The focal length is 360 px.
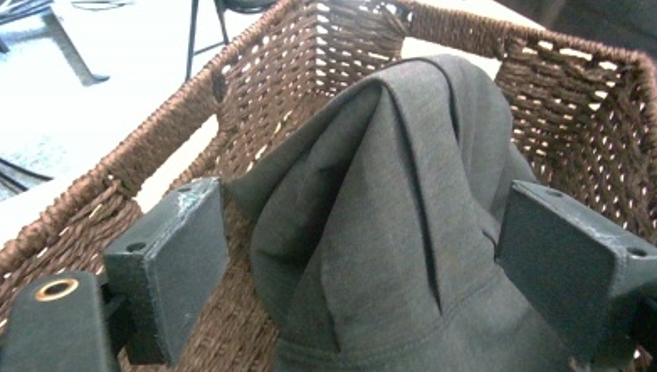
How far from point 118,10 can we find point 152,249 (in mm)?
1782

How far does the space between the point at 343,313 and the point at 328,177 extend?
6.1 cm

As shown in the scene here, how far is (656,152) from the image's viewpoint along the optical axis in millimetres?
203

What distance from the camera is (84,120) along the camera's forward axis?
1.115m

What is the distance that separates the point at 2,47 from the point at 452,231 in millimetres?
1503

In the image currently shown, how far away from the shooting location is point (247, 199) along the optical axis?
24.7 centimetres

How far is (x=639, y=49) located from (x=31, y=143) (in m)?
1.805

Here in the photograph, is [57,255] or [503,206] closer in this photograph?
[57,255]

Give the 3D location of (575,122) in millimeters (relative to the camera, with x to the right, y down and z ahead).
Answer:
(203, -52, 297)

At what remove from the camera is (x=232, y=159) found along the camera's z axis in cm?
28.0

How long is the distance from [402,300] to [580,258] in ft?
0.290

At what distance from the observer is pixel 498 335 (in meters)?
0.187

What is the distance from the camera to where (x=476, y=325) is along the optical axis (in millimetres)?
178

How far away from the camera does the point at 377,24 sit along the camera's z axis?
0.301m

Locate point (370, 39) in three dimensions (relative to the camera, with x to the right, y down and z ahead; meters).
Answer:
(0.036, -0.125, 0.312)

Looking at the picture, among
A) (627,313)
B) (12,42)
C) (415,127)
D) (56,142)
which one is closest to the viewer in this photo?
(627,313)

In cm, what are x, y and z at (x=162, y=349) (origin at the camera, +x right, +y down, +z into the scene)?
(-3.2, 3.1, 6.9)

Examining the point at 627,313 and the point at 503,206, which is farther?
the point at 503,206

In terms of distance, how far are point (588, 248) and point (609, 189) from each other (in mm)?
212

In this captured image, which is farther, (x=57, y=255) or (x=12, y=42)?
(x=12, y=42)

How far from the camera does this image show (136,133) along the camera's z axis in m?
0.180

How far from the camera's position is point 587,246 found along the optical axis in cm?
7.1

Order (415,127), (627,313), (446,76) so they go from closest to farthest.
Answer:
(627,313) → (415,127) → (446,76)
